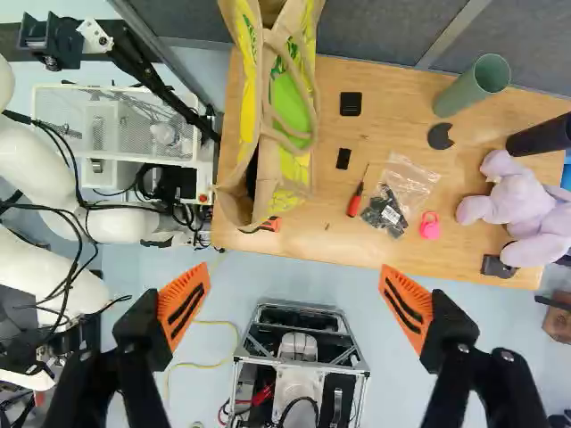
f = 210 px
depth of the red screwdriver
Reply in plain English. 61.8 cm or so.
Ignore everything else; how wide is the plastic packet? Reply in plain English. Maybe 15.0 cm.
Measure the width of the green cup from the image. Reply in plain English. Approximately 7.5 cm.
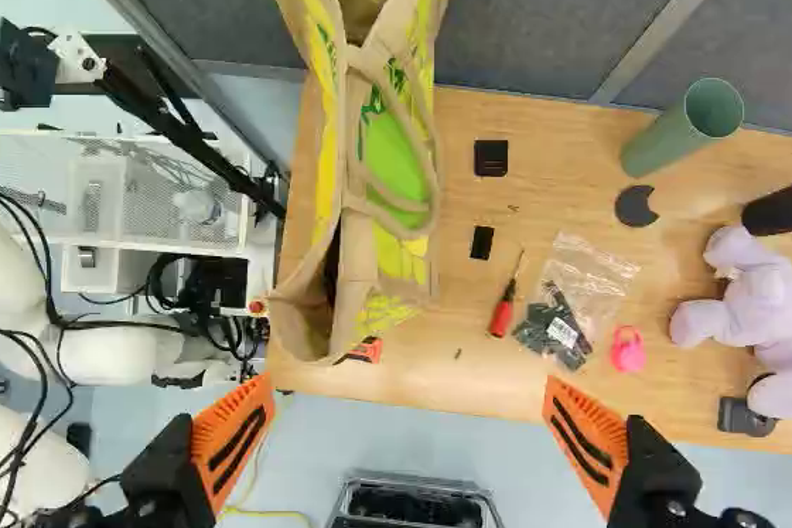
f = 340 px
depth of the red screwdriver
Reply in plain English. 59.6 cm or so.
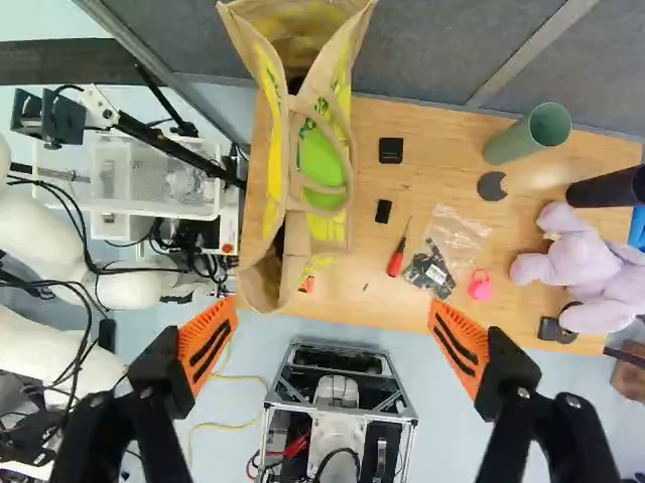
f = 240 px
depth of the bag
Reply in plain English. 43.5 cm or so.
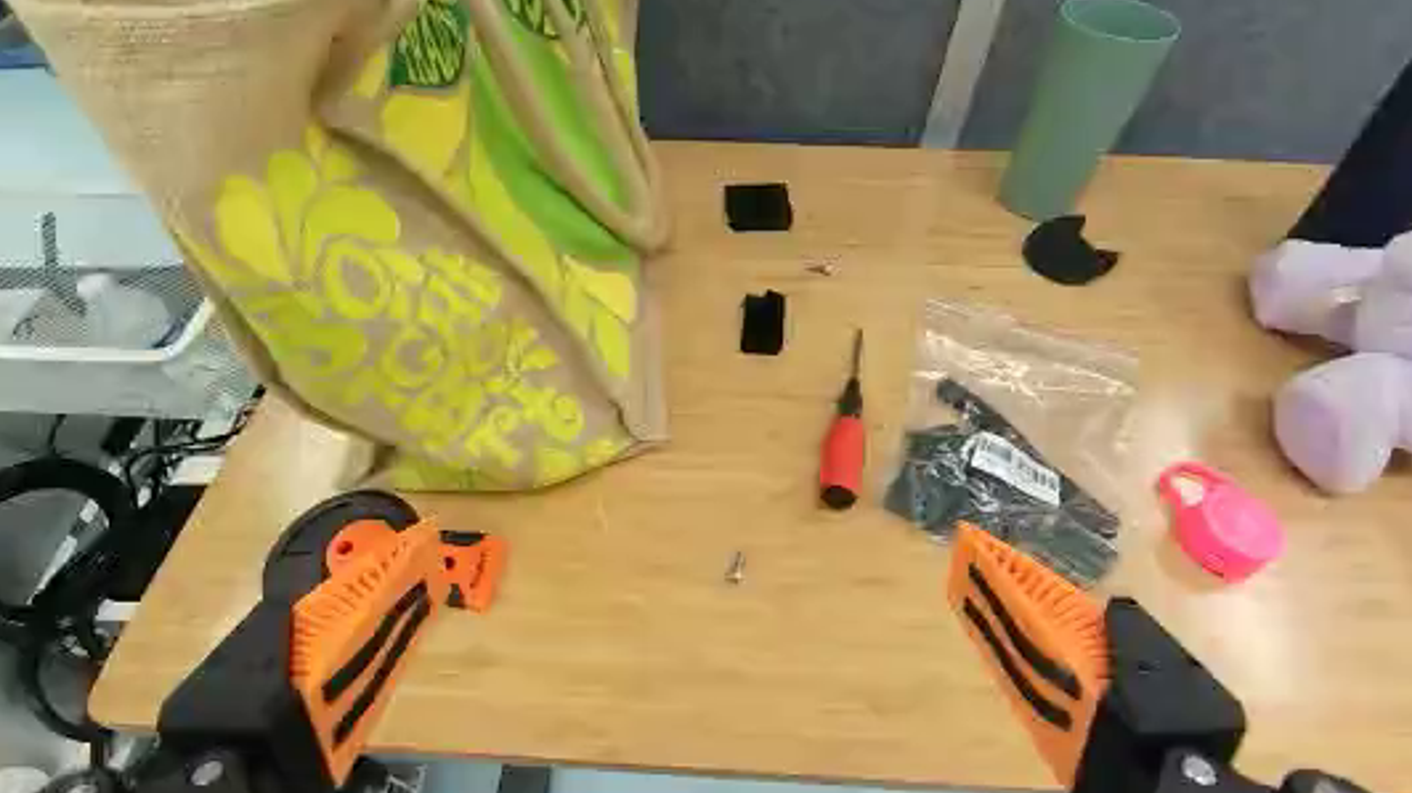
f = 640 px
depth of the plastic packet
Reply in plain English. 45.2 cm or so.
